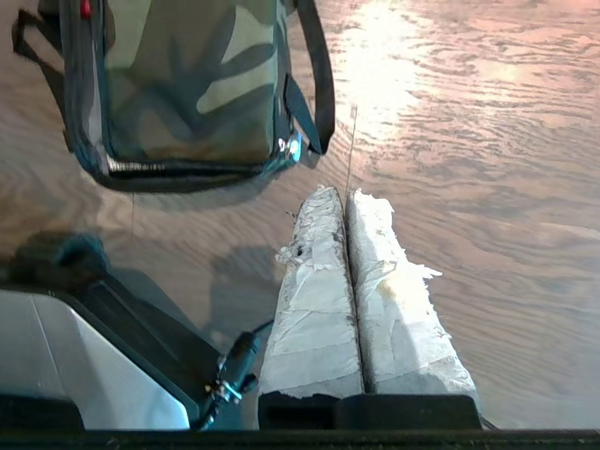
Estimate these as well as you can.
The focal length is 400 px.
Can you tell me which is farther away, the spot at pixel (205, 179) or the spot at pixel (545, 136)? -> The spot at pixel (545, 136)
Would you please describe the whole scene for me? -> A camouflage-patterned bag with dark trim and straps lies on a wood-grain surface at the upper left. Two fingers covered in worn, torn white material reach up from the bottom edge, side by side. At the lower left is a silver and black piece of equipment, and bright light reflects off the surface at the upper right.
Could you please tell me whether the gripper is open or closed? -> Closed, or very nearly so.
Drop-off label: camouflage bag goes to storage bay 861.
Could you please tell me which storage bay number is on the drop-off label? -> The label gives storage bay 861.
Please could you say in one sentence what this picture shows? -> The picture shows a gripper's ragged white fingers over a wood-grain surface, with a camouflage bag nearby.
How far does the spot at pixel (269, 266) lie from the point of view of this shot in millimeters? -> 563 mm
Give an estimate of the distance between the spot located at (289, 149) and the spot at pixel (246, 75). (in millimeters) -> 79 mm
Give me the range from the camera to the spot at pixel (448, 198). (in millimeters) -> 534 mm
